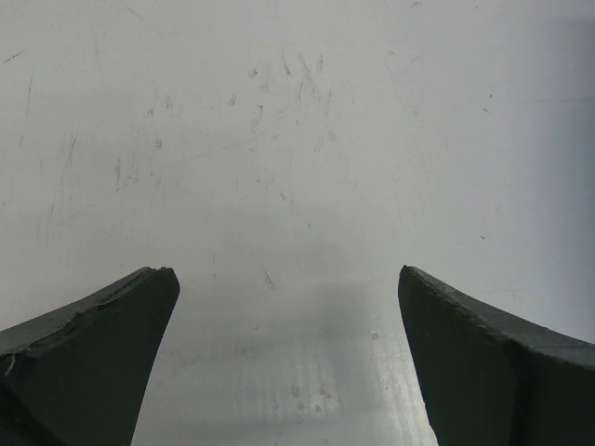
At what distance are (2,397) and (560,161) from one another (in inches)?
9.94

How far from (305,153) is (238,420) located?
133 millimetres

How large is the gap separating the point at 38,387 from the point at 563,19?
323 millimetres

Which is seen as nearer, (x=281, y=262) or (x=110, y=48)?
(x=281, y=262)

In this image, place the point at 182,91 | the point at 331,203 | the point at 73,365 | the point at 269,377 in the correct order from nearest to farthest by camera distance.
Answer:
the point at 73,365
the point at 269,377
the point at 331,203
the point at 182,91

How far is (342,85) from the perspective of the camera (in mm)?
232

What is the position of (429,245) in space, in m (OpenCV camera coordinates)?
(0.065, 0.011, 0.200)

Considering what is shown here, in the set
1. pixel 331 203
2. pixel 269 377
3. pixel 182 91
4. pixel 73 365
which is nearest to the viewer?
pixel 73 365

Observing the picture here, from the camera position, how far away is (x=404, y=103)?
229 millimetres

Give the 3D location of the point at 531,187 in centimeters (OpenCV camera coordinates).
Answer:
(12.2, -1.9, 21.3)

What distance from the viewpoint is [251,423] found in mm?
170

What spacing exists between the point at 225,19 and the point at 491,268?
0.678 feet

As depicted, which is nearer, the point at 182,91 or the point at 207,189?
the point at 207,189

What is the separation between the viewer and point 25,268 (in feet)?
0.622

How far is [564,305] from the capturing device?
0.627ft

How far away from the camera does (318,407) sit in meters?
0.174

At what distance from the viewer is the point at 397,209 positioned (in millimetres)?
207

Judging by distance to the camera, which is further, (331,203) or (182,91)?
(182,91)

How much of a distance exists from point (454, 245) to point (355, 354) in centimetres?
7.3

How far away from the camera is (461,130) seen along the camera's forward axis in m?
0.224

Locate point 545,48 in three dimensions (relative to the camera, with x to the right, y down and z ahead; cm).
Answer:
(14.9, -10.5, 24.6)

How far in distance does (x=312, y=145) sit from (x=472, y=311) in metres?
0.140

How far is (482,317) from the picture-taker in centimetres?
9.5
